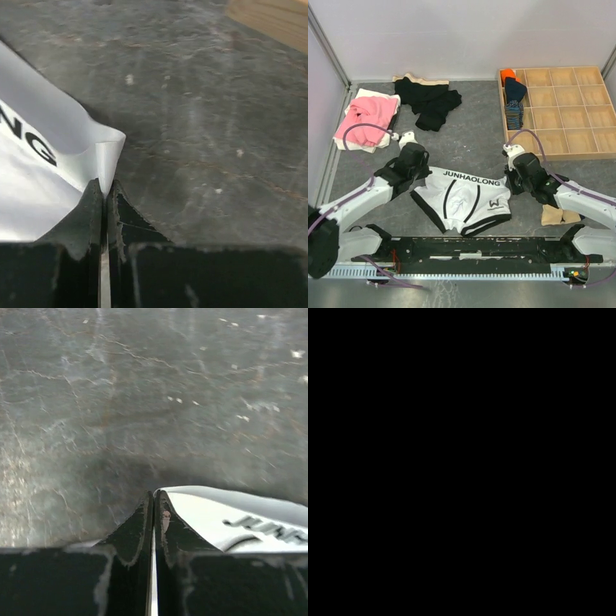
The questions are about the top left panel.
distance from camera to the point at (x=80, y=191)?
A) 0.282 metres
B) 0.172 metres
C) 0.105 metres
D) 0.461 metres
B) 0.172 metres

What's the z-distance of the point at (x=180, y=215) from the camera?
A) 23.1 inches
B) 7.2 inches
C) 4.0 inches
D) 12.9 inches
B) 7.2 inches

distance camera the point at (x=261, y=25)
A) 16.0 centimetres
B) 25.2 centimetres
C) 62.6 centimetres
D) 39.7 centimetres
A) 16.0 centimetres

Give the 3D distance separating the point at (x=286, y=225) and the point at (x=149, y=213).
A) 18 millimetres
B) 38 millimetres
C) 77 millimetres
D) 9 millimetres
C) 77 millimetres

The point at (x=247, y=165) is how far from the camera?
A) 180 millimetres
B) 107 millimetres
A) 180 millimetres

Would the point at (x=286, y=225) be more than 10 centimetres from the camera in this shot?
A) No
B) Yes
B) Yes

